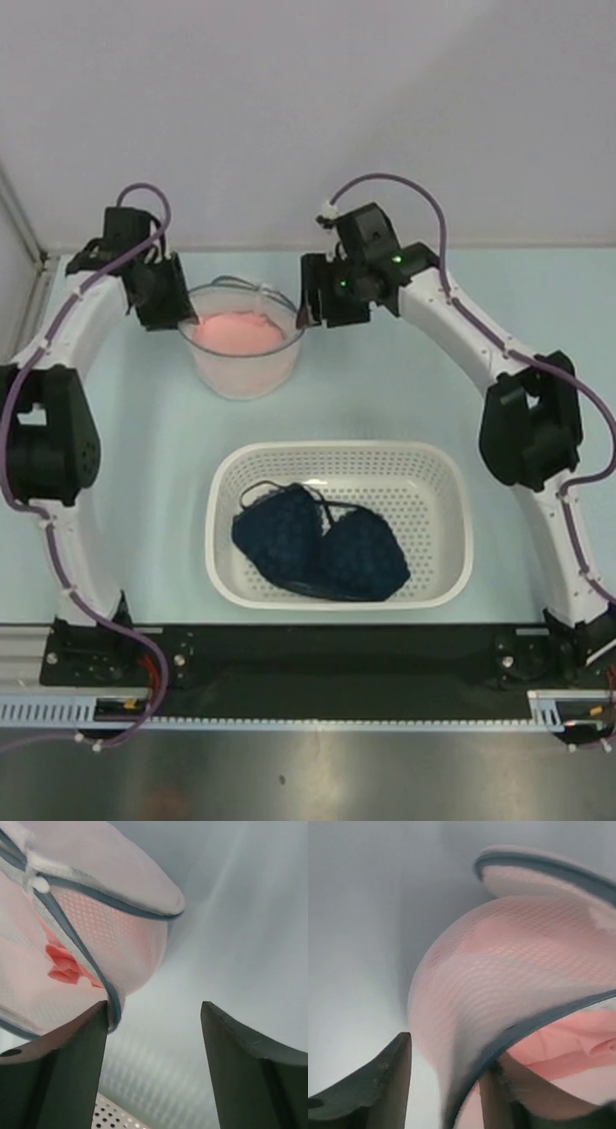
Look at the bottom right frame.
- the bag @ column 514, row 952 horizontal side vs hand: right
